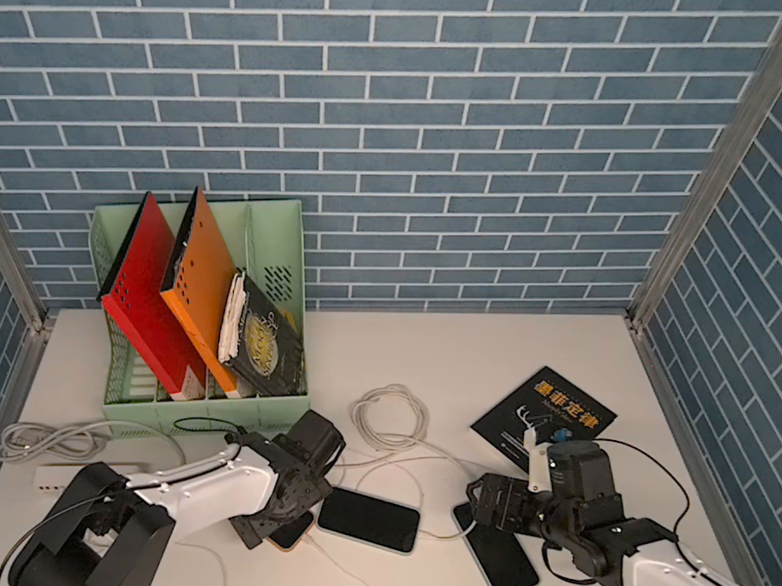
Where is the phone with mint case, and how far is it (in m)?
(382, 520), 0.951 m
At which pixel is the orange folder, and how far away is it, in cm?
(200, 275), 95.7 cm
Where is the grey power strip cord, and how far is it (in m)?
(20, 440), 1.016 m
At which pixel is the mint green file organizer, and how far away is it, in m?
(265, 241), 1.068 m
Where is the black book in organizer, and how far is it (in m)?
(260, 340), 0.985 m
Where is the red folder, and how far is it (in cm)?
(131, 288), 86.4 cm
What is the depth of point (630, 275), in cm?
121.0
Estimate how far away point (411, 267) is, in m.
1.19
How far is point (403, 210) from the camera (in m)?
1.09
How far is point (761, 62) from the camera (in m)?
0.90
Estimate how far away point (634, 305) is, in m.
1.26
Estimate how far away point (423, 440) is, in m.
1.04
